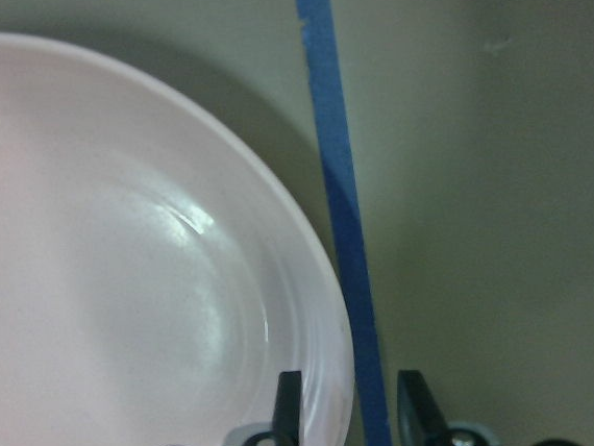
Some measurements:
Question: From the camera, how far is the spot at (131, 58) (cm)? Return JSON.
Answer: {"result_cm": 15.1}

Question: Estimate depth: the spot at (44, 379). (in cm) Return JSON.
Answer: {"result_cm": 18.5}

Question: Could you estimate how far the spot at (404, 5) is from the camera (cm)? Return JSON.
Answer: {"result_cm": 13.8}

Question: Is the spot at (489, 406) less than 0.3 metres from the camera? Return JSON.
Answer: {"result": true}

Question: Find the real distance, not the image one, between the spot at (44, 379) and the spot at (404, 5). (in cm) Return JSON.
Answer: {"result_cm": 18.2}

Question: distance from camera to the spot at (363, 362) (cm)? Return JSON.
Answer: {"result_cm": 17.5}

